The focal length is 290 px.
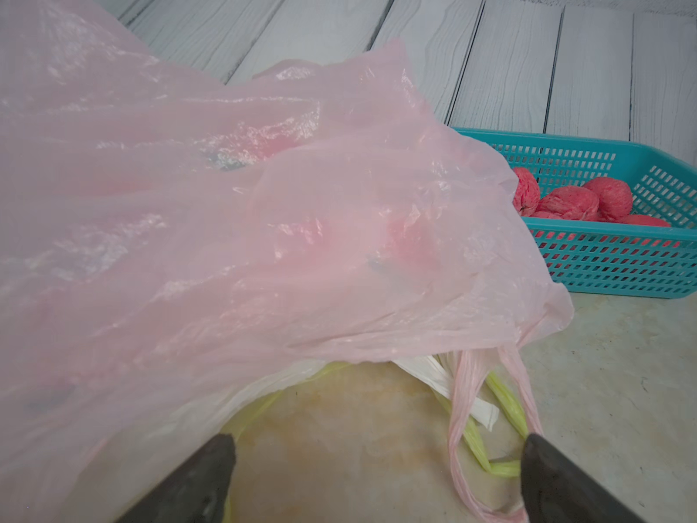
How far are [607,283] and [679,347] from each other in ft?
0.28

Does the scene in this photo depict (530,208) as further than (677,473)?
Yes

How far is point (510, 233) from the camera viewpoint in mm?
181

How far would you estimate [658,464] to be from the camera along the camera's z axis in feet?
0.65

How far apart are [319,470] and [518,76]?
1.827 ft

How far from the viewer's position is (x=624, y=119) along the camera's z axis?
49.0 cm

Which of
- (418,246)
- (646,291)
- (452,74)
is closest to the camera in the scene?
(418,246)

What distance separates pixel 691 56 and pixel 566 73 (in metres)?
0.22

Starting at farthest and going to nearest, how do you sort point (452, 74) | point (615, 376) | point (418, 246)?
1. point (452, 74)
2. point (615, 376)
3. point (418, 246)

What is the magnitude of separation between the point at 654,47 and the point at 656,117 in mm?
104

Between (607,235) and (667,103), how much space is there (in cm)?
46.5

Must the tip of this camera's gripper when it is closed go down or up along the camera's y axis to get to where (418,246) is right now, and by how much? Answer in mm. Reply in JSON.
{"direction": "up", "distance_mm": 62}

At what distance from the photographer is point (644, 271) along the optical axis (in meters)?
0.29

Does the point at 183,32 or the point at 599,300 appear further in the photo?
the point at 183,32

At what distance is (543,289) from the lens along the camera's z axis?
0.17 metres

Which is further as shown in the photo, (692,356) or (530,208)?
(530,208)

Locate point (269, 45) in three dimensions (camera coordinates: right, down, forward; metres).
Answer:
(-0.108, -0.280, 0.427)

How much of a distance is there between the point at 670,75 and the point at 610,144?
20.5 cm

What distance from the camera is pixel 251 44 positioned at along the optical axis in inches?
16.72

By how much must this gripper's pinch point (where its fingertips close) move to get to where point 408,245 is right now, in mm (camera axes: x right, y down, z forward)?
(30, -63, 78)

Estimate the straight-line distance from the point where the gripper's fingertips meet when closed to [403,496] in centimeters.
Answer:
13.1

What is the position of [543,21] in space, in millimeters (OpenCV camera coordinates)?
(297, -341, 441)

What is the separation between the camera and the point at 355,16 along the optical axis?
1.419 ft

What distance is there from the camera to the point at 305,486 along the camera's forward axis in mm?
188

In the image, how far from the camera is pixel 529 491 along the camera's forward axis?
0.08 meters

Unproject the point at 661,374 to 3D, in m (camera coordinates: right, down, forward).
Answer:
(0.294, 0.099, 0.252)

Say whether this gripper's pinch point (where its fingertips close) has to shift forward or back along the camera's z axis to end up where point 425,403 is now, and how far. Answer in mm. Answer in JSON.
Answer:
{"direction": "forward", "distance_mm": 136}
